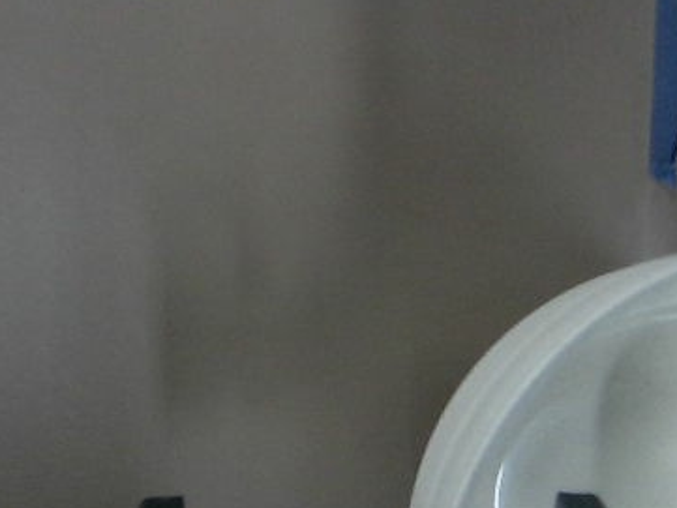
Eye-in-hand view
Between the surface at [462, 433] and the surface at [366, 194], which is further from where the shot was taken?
The surface at [366, 194].
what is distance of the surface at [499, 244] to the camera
23.6 centimeters.
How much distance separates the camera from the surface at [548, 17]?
23.1 centimeters.
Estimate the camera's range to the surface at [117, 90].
20.7 centimeters.
